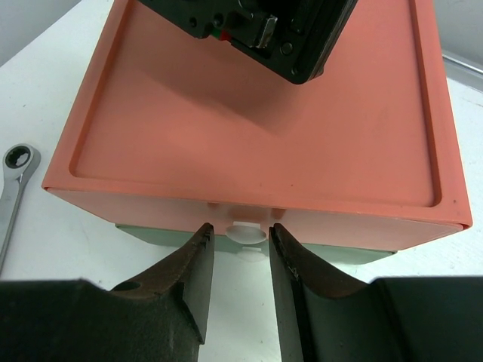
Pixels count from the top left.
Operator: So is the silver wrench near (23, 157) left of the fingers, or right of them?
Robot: Left!
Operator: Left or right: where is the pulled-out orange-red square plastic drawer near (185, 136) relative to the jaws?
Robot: Left, that's it.
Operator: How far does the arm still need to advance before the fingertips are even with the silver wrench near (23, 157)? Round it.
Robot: About 15 cm, forward only.
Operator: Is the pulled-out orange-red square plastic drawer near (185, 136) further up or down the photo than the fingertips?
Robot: In the photo, the pulled-out orange-red square plastic drawer near (185, 136) appears further up.
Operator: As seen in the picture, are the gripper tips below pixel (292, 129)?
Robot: Yes.
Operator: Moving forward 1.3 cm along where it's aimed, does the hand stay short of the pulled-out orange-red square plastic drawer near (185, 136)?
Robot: yes
